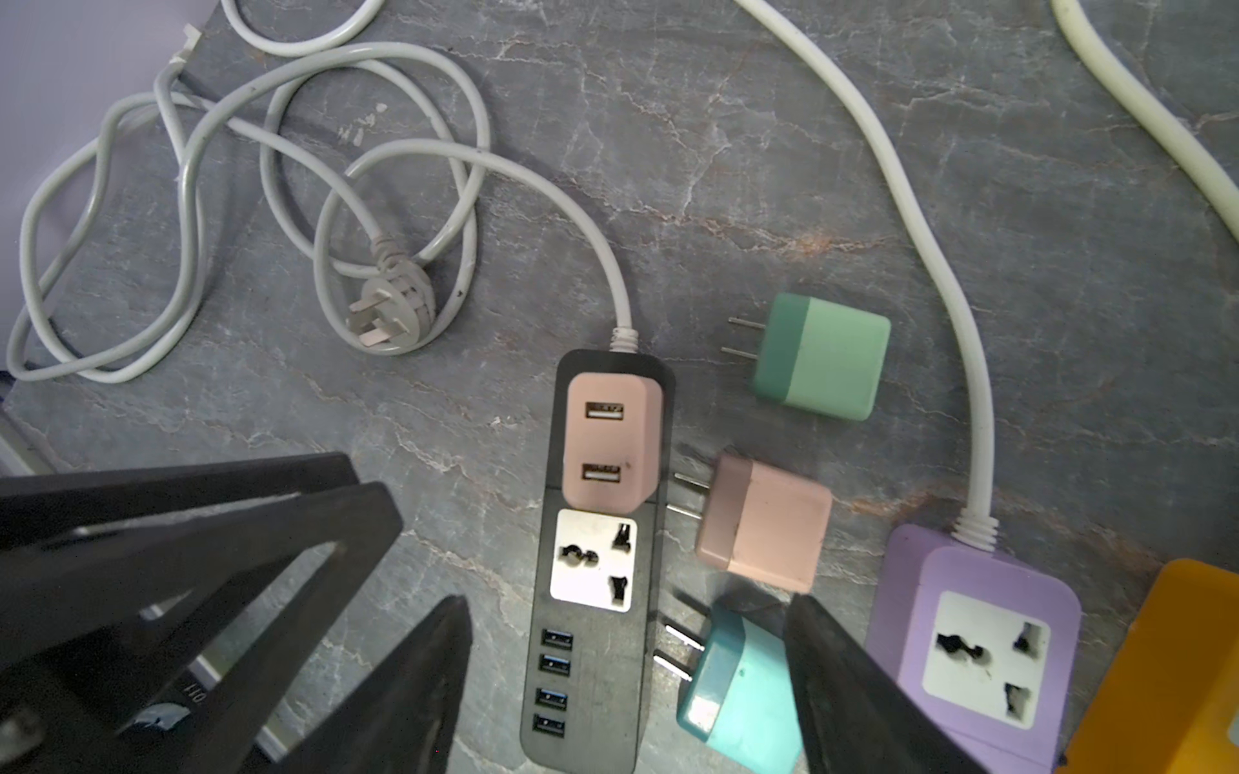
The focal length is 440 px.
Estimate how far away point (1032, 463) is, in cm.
17.7
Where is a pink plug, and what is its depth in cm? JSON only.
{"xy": [607, 442], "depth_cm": 13.6}
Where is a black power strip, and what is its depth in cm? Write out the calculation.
Pixel: (597, 669)
Endpoints: (538, 550), (661, 563)
Span in the image = √((661 - 538)² + (563 - 550)²) = 124 px
Physical span ≈ 5.2 cm
Distance = focal length · physical span / span in the image = 440 · 5.2 / 124 = 18.5 cm
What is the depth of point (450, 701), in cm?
8.7
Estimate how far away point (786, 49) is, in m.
0.214
